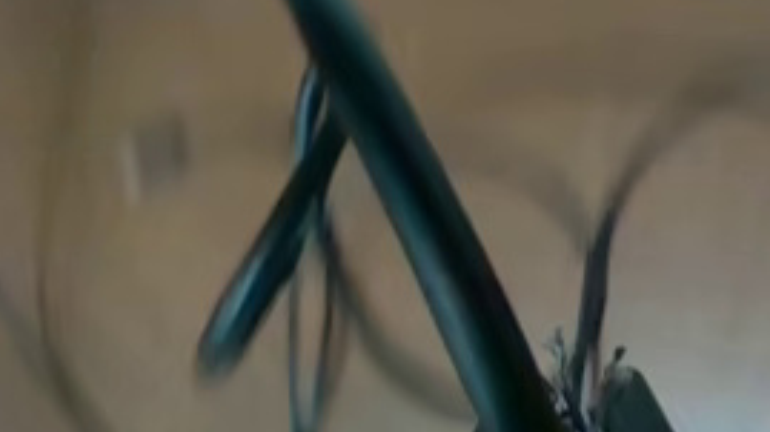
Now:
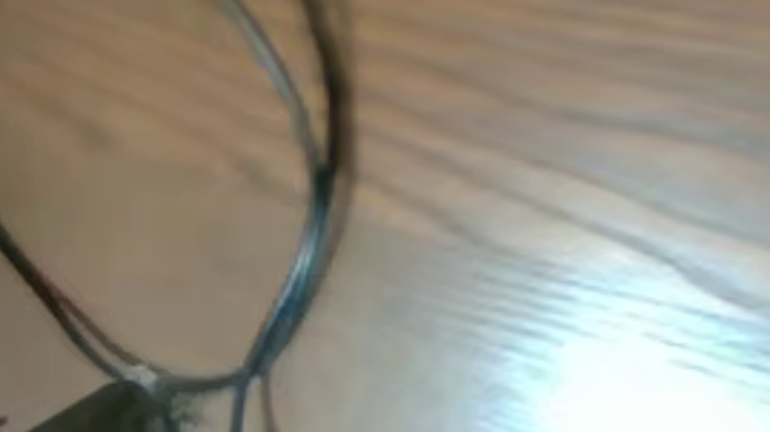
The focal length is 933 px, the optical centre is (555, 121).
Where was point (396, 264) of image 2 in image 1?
[378, 431]
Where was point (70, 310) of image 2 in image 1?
out of view
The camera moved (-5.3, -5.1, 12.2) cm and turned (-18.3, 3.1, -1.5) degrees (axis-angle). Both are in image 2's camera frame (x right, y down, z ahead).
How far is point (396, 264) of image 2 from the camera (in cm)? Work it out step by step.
Same point in image 1: (378, 431)
Lens distortion: small
Corrected for the turn = (378, 431) rotated by (18.3, -3.1, 1.5) degrees = (331, 119)
Shift in y = 119 - 264 = -145 px
Pixels from centre = 119 - 121 = -2 px
Depth = (focal length * move down - pixels from centre * move ahead) / shift = (933 * (-5.1) - (-2) * 12.2) / (-145) = (-4758.3 - (-24.4)) / (-145) = -4733.9 / (-145) = 32.6 cm
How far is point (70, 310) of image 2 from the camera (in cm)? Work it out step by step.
Same point in image 1: out of view, so can't triangulate
Depth by eye: about 40.3 cm
